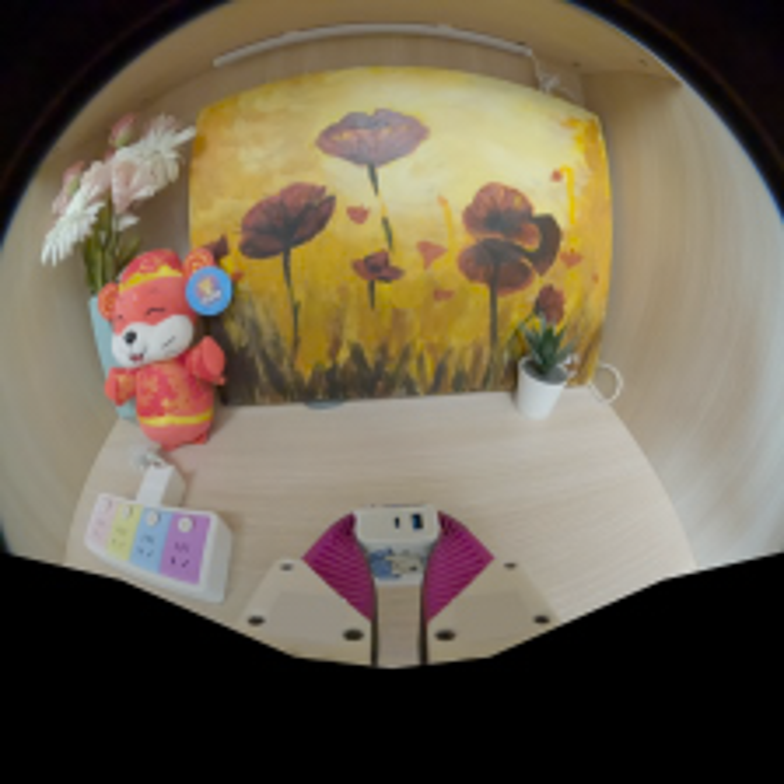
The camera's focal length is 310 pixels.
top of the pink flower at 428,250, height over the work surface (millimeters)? 174 mm
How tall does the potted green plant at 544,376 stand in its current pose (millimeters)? 122 mm
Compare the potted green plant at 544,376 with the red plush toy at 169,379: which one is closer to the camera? the red plush toy
